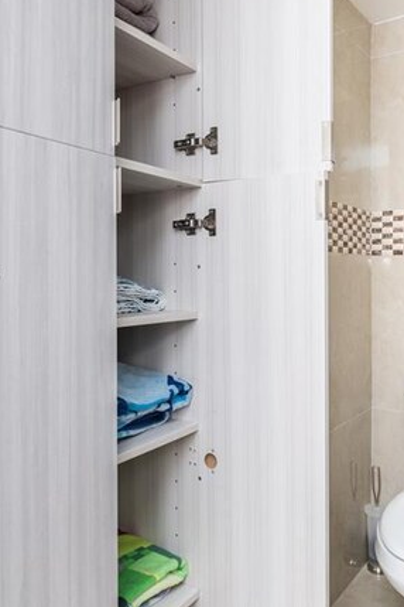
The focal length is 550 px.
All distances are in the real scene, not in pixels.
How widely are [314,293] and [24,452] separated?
0.61 metres

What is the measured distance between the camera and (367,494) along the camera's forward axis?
2.12 m

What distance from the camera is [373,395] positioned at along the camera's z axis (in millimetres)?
2132

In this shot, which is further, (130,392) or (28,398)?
(130,392)

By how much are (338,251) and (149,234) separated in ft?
2.42

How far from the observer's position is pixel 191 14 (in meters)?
1.32

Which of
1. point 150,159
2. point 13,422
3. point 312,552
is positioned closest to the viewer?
point 13,422

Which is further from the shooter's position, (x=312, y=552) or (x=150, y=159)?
(x=150, y=159)

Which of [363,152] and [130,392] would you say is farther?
[363,152]

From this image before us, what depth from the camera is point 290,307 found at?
1183 mm

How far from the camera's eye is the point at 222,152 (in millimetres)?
1276

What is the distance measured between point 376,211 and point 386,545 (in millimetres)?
1212

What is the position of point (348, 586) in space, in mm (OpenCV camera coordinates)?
(544, 1026, 2022)

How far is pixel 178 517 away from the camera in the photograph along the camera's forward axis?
1405 millimetres

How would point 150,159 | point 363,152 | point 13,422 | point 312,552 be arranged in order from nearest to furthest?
1. point 13,422
2. point 312,552
3. point 150,159
4. point 363,152

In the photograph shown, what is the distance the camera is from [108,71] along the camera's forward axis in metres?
1.04

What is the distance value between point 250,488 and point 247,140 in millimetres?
786

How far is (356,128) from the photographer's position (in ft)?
6.45

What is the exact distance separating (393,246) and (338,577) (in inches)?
47.6

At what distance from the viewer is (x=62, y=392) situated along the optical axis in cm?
97

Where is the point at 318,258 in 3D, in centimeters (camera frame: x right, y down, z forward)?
(25, -10, 113)

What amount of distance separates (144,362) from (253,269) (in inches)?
16.4

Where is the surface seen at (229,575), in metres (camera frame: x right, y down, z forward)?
(0.07, 0.62, 1.31)
